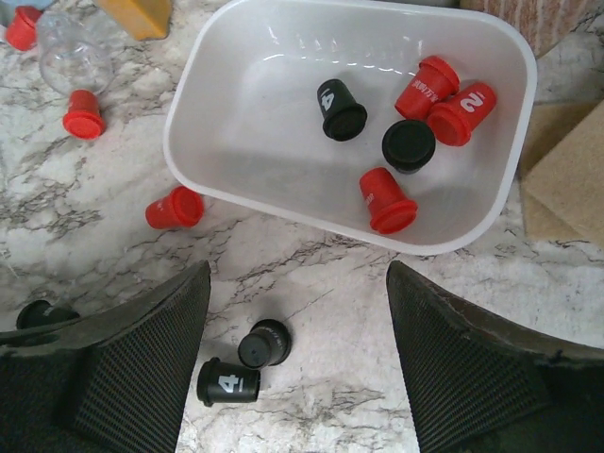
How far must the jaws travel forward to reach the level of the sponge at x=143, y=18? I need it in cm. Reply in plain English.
For the fingertips to be even with the sponge at x=143, y=18, the arm must advance 30.0 cm.
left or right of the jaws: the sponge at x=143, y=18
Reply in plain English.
To grasp the sponge at x=143, y=18, the jaws have to slide left.
